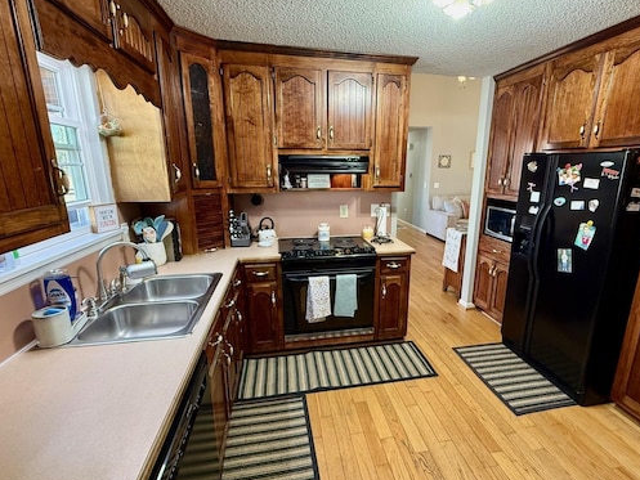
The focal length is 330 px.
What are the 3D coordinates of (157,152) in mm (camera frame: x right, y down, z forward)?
(-949, -518, 2112)

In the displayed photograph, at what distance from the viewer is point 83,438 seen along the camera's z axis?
924 millimetres

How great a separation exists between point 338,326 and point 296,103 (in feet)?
6.06

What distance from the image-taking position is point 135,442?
0.90 meters

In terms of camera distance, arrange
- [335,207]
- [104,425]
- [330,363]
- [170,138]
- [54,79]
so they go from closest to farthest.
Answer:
[104,425] < [54,79] < [170,138] < [330,363] < [335,207]

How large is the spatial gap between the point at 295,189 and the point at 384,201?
91 cm

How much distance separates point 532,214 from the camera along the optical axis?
7.93ft

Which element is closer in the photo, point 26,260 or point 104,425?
point 104,425

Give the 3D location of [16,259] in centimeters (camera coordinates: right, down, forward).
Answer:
(-118, 8, 143)

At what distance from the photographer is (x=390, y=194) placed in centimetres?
325

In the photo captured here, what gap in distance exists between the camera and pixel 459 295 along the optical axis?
377 cm

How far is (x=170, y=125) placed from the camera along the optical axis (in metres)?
2.23

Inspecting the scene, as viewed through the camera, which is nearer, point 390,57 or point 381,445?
point 381,445

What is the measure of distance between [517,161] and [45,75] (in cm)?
327

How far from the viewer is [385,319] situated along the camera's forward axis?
112 inches

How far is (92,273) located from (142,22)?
4.31 feet

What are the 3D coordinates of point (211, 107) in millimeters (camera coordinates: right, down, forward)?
(-783, -984, 2610)

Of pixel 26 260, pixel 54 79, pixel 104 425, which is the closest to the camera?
pixel 104 425

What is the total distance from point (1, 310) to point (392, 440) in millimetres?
1908

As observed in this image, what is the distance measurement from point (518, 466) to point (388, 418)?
0.75 metres

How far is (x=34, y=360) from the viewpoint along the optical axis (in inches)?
51.1

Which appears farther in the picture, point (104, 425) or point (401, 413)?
point (401, 413)

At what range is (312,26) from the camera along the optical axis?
2.20 meters
